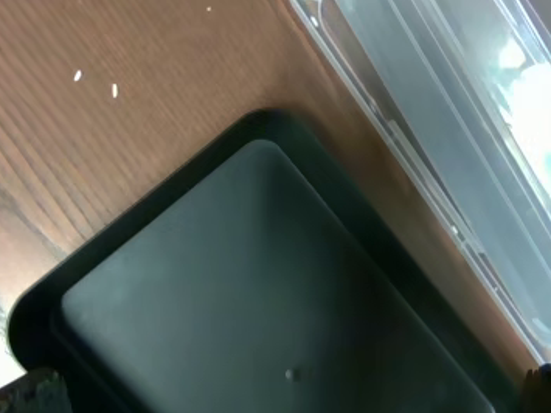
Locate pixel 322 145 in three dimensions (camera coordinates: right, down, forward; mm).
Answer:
(29, -38, 313)

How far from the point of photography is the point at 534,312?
0.33 meters

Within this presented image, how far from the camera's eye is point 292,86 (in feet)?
1.04

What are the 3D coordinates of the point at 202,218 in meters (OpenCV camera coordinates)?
(-0.043, 0.007, 0.299)

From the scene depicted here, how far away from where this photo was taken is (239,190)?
30.4cm

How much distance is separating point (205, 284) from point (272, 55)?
0.482 feet

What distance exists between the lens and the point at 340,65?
32.2cm

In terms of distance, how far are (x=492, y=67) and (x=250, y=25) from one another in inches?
6.62

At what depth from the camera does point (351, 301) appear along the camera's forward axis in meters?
0.31

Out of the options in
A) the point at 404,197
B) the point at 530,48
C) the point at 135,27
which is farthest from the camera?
the point at 530,48

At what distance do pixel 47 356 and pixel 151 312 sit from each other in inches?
2.36

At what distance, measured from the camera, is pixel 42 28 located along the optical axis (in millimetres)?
294

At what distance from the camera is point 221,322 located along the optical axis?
29.8 cm

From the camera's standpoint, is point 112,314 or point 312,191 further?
point 312,191

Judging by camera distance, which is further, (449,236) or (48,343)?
(449,236)

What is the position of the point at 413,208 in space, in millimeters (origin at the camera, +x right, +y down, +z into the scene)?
(90, 2, 325)

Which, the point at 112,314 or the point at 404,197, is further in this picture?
the point at 404,197

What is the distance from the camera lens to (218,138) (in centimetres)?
30.3

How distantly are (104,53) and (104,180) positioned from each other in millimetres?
75

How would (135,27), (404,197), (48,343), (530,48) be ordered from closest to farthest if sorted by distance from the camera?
(48,343) < (135,27) < (404,197) < (530,48)

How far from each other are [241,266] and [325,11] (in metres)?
0.17

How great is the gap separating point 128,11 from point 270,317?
0.660ft

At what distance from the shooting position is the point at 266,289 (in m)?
0.30
